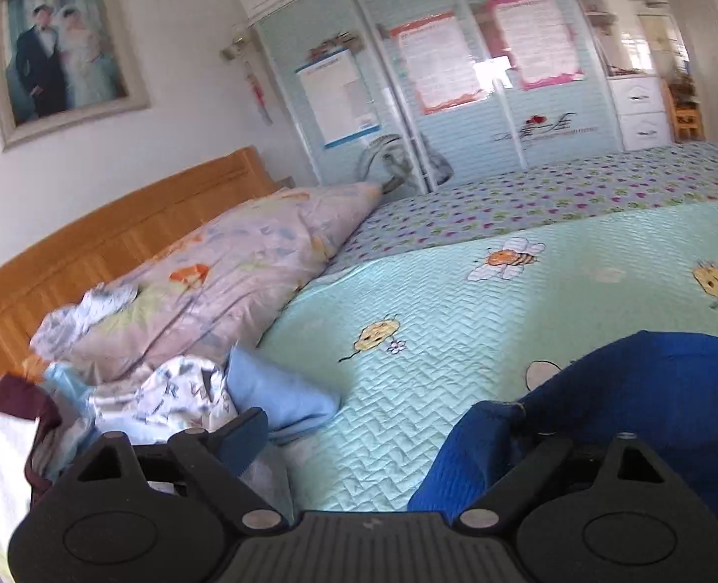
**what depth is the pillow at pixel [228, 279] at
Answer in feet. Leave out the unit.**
2.7

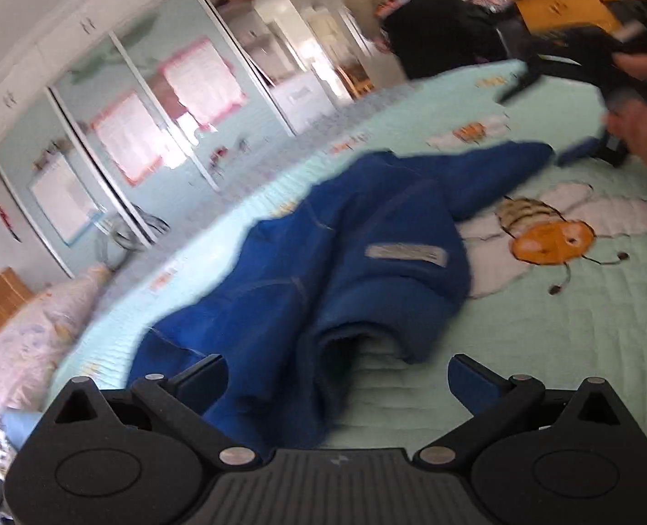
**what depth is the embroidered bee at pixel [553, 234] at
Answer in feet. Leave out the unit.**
0.7

